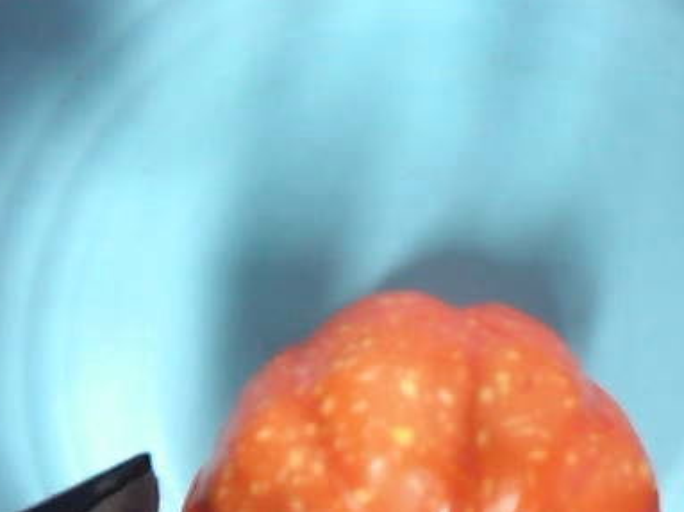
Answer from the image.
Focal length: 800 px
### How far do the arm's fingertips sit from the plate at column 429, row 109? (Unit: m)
approx. 0.07 m

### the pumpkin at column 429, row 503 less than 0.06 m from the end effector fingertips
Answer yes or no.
yes

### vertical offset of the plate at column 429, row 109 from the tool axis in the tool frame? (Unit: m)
up 0.05 m

